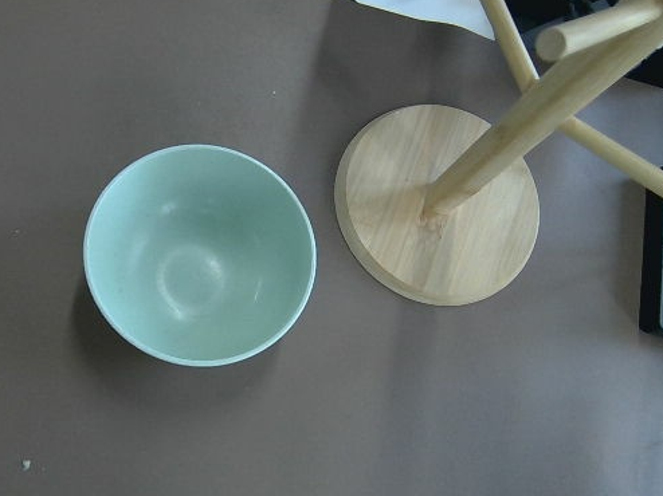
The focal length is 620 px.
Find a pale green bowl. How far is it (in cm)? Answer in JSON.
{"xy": [199, 239], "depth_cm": 40.5}
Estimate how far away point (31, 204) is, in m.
0.410
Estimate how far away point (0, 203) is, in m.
0.407
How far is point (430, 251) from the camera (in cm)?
42.7
